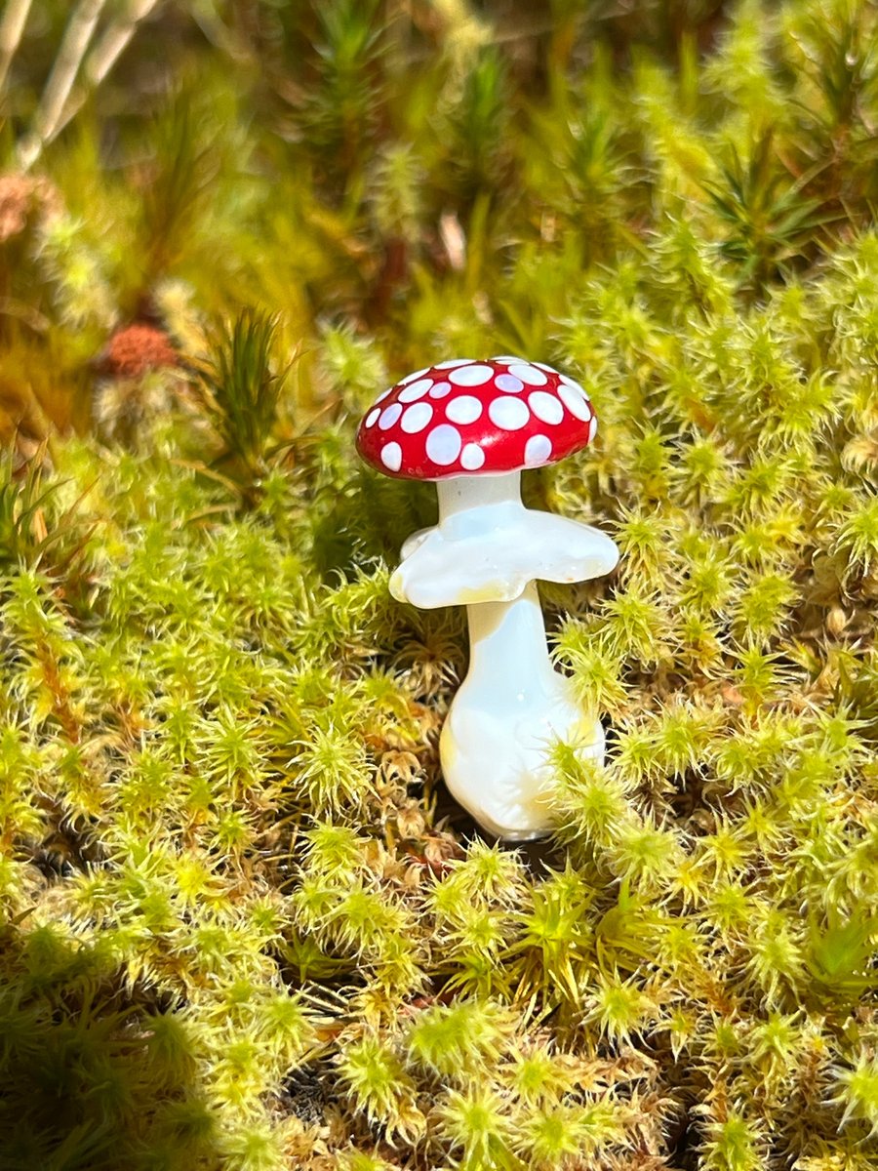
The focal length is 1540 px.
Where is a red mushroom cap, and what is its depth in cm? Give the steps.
Location: (476, 420)
Edges: (357, 433), (591, 408)
Size in pixels = sqrt((591 - 357)**2 + (433 - 408)**2) = 235 px
Real size ~ 1.9 cm
Depth = focal length * real size / size in pixels = 1540 * 1.9 / 235 = 12.5 cm
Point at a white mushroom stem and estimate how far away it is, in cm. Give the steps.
Location: (507, 683)
Edges: (486, 479), (521, 837)
Size in pixels = sqrt((521 - 486)**2 + (837 - 479)**2) = 360 px
Real size ~ 3.1 cm
Depth = focal length * real size / size in pixels = 1540 * 3.1 / 360 = 13.3 cm
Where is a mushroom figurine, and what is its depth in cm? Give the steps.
Location: (494, 568)
Edges: (473, 361), (522, 838)
Size in pixels = sqrt((522 - 473)**2 + (838 - 361)**2) = 480 px
Real size ~ 4.1 cm
Depth = focal length * real size / size in pixels = 1540 * 4.1 / 480 = 13.2 cm
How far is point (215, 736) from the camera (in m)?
0.137
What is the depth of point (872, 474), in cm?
14.1
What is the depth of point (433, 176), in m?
0.173
